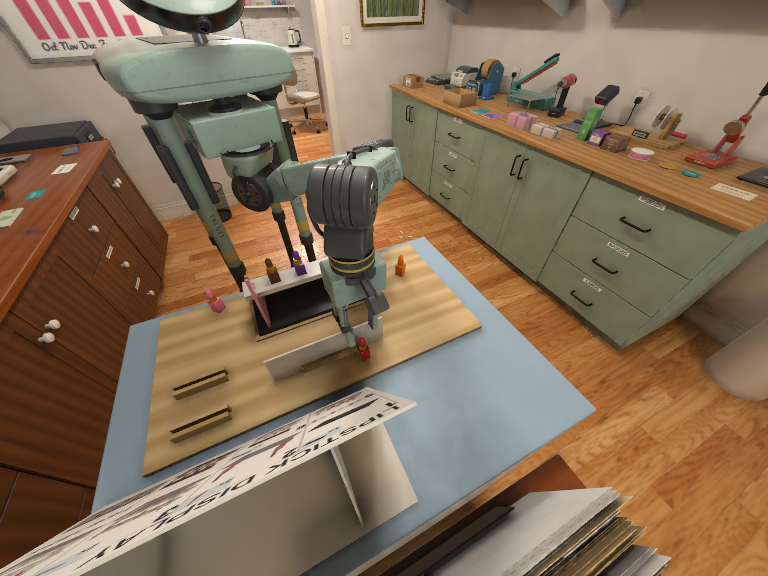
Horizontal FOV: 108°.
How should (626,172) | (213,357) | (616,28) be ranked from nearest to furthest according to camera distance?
1. (213,357)
2. (626,172)
3. (616,28)

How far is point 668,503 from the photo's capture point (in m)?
1.08

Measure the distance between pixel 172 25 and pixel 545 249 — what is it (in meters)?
1.81

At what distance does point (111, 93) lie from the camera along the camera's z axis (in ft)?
6.42

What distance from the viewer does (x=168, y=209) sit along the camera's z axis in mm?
2548

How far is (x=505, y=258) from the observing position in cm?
211.3

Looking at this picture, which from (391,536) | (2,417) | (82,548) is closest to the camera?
(82,548)

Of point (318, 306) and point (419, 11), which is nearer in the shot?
point (318, 306)

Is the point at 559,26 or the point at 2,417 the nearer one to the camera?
the point at 2,417

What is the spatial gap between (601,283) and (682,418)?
2.303ft

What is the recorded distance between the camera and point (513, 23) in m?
2.08

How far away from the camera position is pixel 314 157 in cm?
362.2

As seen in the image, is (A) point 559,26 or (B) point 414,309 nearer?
(B) point 414,309

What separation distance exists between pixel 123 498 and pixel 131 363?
26.9 cm

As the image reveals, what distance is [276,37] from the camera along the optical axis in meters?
4.60

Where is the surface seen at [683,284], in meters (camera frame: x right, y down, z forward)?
(1.231, -0.014, 1.145)

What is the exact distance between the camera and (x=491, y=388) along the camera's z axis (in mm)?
531

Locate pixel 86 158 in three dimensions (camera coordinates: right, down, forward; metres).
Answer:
(-1.658, -0.722, 1.553)

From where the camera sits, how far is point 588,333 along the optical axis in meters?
1.64

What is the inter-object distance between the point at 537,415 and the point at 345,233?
0.46 metres

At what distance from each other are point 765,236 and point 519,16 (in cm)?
204.5

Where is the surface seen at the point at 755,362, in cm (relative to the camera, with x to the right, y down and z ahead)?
(168.4, 33.8, 126.3)

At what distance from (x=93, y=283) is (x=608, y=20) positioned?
298.9 centimetres
